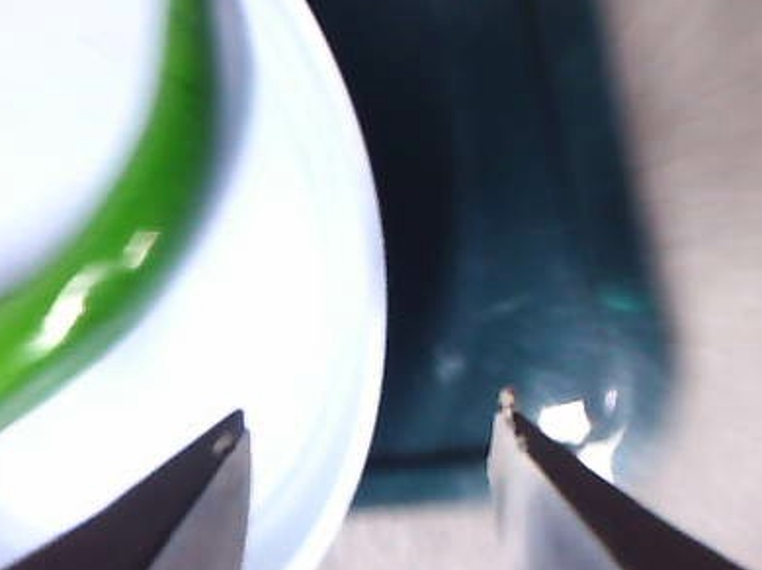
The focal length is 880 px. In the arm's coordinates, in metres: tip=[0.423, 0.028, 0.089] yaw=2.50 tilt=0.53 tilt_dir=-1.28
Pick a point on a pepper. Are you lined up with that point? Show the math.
Pepper: at (65, 295)
Where the gripper would land: (505, 391)
Offset right in the picture ≈ -0.090 m
Offset up in the picture ≈ 0.018 m
Picture right, in the arm's axes = (cos(yaw), sin(yaw)) = (cos(2.50), sin(2.50)) = (-0.801, 0.598)
Picture up, in the arm's axes = (-sin(yaw), cos(yaw)) = (-0.598, -0.801)
Move = offset right × picture right + offset up × picture up = -0.090 × (-0.801, 0.598) + 0.018 × (-0.598, -0.801) = (0.061, -0.068) m
Target = tip + move = (0.423, 0.028) + (0.061, -0.068) = (0.484, -0.040) m
Length of the move = √(0.061² + (-0.068)²) = 0.091 m
Lined up (within 0.02 m)? 0.091 ≥ 0.02, so no
